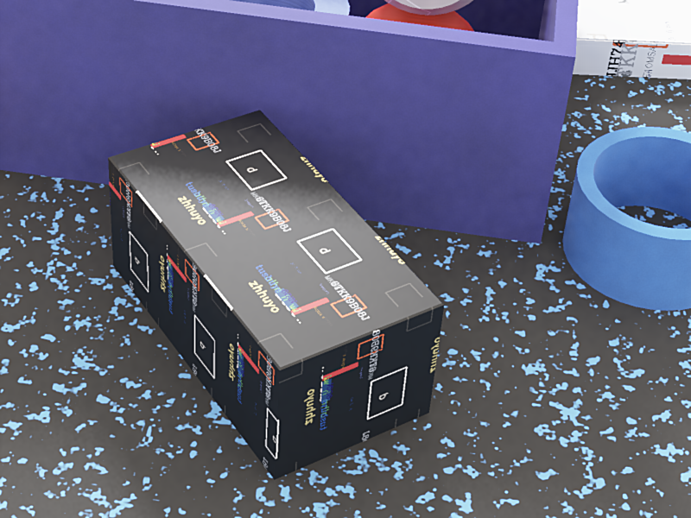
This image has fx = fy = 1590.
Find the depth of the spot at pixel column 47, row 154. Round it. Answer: 0.86 metres
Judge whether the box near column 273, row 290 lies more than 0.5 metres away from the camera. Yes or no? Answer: yes
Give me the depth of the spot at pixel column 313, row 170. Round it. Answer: 0.77 metres
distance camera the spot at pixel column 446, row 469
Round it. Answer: 0.73 metres
